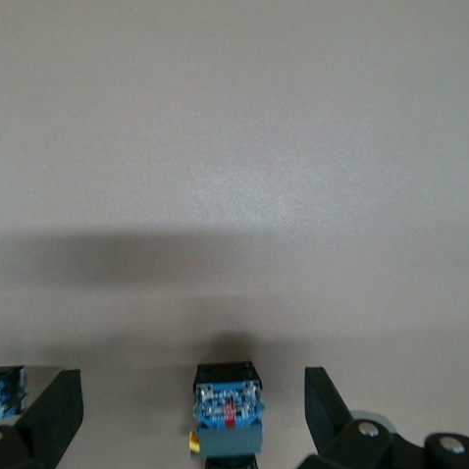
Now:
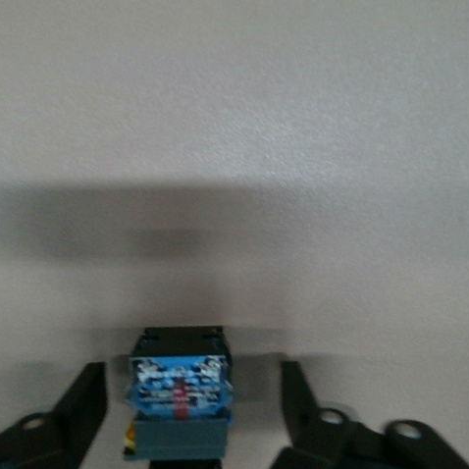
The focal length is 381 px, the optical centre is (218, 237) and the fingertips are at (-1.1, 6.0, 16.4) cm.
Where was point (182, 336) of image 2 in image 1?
[226, 368]
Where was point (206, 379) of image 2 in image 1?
[246, 397]
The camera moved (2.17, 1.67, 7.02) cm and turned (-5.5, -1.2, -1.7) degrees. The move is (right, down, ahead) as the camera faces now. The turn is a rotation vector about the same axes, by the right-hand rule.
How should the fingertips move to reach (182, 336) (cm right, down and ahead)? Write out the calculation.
Same point in image 1: (226, 368)
Lens distortion: small
Corrected for the turn = (226, 368) rotated by (5.5, 1.2, 1.7) degrees = (230, 329)
Parallax in x = 230 − 182 = 48 px
Pixels from centre = 230 − 218 = 12 px
Depth = (focal length × move right − pixels from centre × move ahead) / parallax = (381 × 2.17 − 12 × 7.02) / 48 = (826.77 − 84.24) / 48 = 742.53 / 48 = 15.5 cm
Right of the camera = (x − centre x) × depth / focal length = (182 − 218) × 15.5 / 381 = -1.5 cm
Down from the camera = (y − centre y) × depth / focal length = (336 − 237) × 15.5 / 381 = 4.0 cm
From the fingertips = (right, down, depth) − fingertips = (-1.5, 4.0, 15.5) − (-1.1, 6.0, 16.4) = (-0.4, -2.0, -0.9) cm
Between the fingers? no
